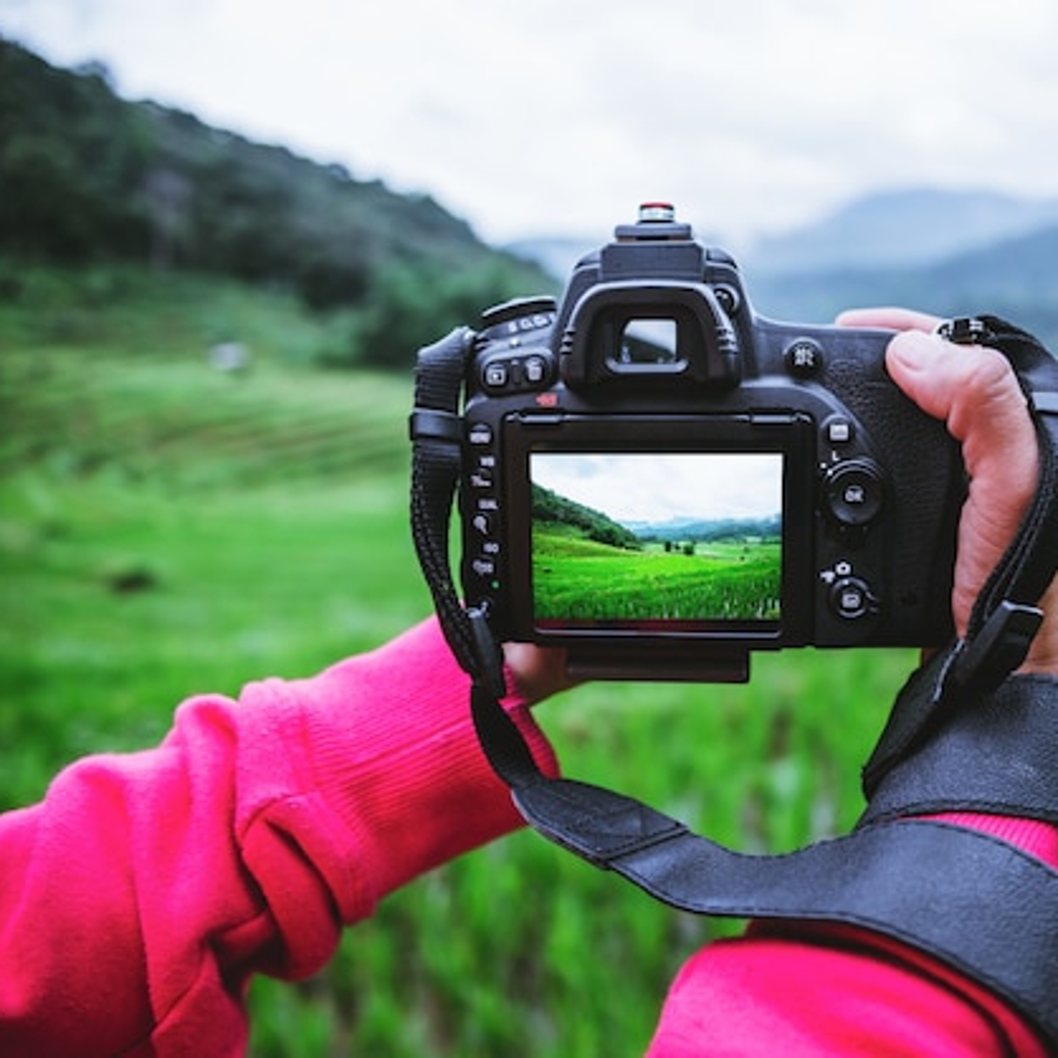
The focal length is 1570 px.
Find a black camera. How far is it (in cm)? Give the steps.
Pixel: (694, 474)
Edges: (466, 398), (952, 560)
Apparent span = √((952 − 466)² + (560 − 398)²) = 512 px
Physical span ≈ 14.5 cm
Depth = focal length × physical span ÷ apparent span = 1570 × 14.5 ÷ 512 = 44.5 cm
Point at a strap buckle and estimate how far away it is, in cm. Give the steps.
Pixel: (995, 646)
Edges: (950, 687), (1036, 608)
Apparent span = √((1036 − 950)² + (687 − 608)²) = 117 px
Physical span ≈ 2.9 cm
Depth = focal length × physical span ÷ apparent span = 1570 × 2.9 ÷ 117 = 38.9 cm
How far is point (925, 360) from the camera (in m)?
0.43
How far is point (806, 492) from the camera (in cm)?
44.1
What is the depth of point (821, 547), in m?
0.45
